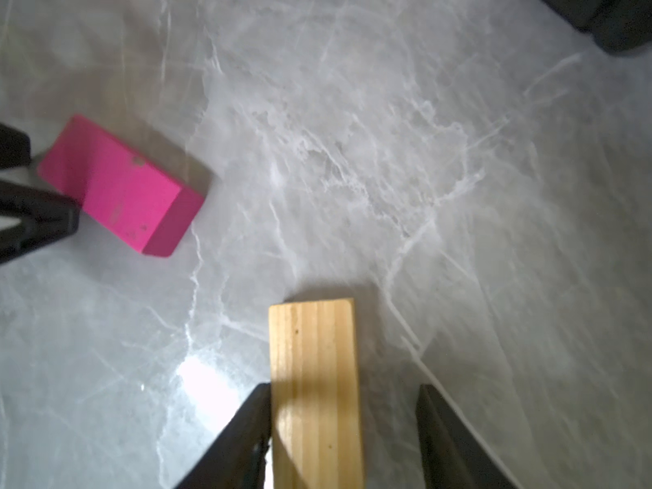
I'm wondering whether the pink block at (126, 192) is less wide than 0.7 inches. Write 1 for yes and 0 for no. 0
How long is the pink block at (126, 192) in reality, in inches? Roughly 2.4 inches.
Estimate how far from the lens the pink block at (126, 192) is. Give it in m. It's 0.105 meters away.
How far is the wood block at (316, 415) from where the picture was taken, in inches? Looks like 3.4 inches.
